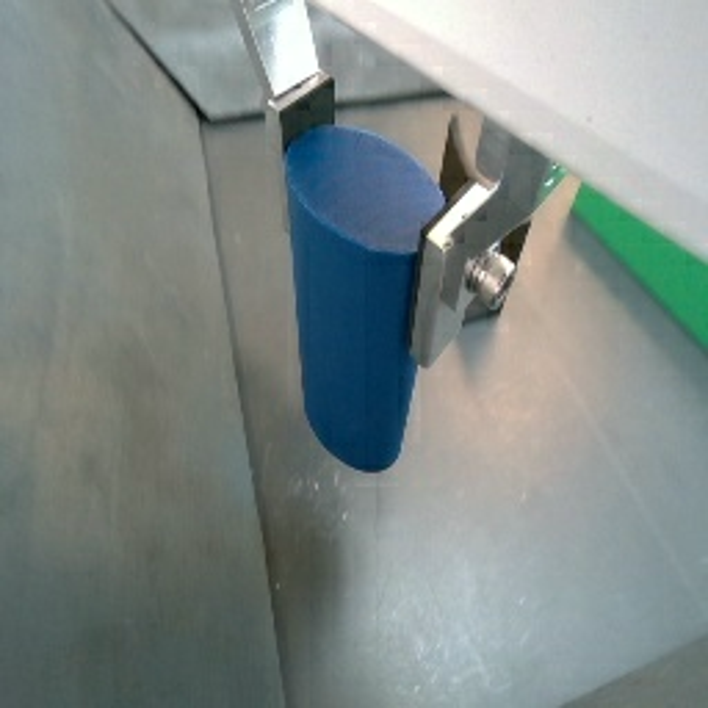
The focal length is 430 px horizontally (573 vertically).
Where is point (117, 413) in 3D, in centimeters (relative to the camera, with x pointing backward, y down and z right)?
(-22.5, 2.4, -12.0)

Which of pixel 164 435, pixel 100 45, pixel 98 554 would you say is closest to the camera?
pixel 98 554

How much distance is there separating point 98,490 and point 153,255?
0.505 feet

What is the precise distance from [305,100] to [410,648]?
0.715 ft

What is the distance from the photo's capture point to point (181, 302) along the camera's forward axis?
308 mm

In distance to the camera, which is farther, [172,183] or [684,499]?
[172,183]

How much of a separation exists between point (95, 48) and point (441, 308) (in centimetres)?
43.4

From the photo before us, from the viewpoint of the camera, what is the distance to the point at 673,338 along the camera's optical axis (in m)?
0.37

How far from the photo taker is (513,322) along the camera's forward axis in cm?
37.0

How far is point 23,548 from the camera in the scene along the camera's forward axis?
0.544 ft

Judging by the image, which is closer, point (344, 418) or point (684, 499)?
point (344, 418)

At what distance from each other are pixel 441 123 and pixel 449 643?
0.44 m

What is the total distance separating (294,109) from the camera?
13.3 centimetres

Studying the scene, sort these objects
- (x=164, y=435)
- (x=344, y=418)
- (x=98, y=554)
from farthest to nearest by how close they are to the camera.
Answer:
1. (x=164, y=435)
2. (x=98, y=554)
3. (x=344, y=418)

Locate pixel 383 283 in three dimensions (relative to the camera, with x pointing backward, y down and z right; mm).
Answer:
(-120, -15, 10)

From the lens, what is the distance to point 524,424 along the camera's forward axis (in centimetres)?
31.8

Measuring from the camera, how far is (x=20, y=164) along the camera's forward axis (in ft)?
0.85

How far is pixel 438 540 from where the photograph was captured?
0.27m

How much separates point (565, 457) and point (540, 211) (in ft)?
0.74

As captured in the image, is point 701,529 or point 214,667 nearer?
point 214,667

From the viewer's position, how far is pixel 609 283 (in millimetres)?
399

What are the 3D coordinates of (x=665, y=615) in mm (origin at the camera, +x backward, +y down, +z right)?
(-255, 117, 190)

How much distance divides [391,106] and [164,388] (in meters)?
0.41
